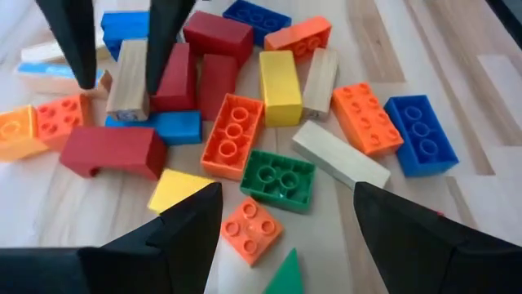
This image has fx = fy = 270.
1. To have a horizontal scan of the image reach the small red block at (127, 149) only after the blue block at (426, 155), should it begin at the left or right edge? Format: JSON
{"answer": "right"}
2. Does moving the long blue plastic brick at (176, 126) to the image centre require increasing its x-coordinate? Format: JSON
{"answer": "yes"}
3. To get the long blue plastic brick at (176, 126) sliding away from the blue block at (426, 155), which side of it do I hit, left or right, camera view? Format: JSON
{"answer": "right"}
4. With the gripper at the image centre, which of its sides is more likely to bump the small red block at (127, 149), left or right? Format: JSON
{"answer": "left"}
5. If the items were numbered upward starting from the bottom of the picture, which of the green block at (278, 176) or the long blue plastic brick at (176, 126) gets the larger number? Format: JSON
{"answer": "the long blue plastic brick"}
